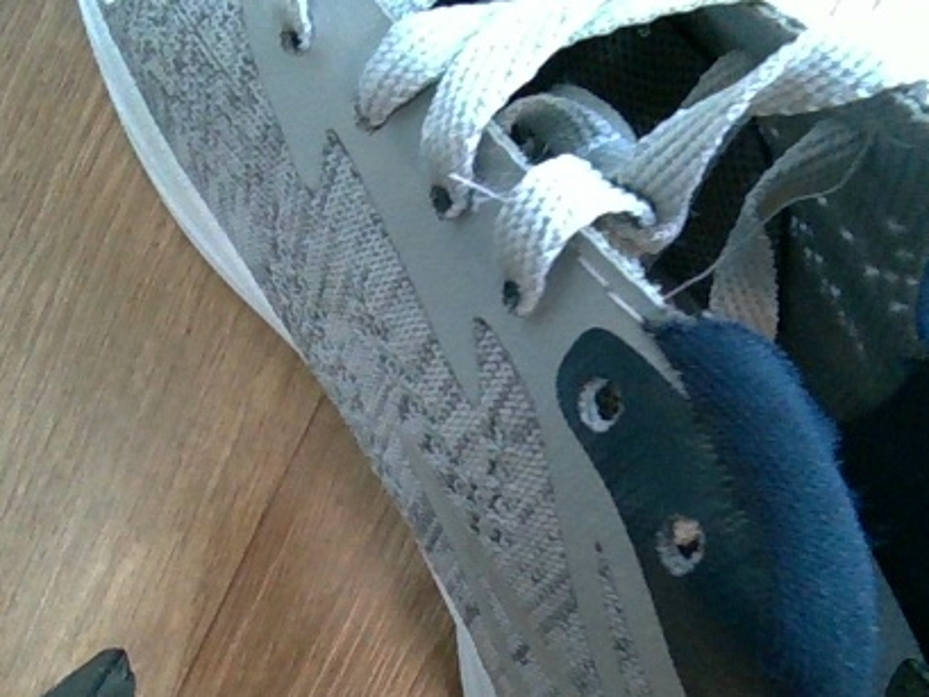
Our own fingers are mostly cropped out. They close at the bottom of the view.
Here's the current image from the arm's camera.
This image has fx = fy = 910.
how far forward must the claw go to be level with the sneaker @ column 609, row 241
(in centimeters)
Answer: 0.8 cm
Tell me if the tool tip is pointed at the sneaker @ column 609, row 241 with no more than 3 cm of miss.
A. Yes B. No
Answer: B
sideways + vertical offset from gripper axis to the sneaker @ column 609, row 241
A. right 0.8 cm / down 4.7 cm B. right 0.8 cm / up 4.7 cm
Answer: B
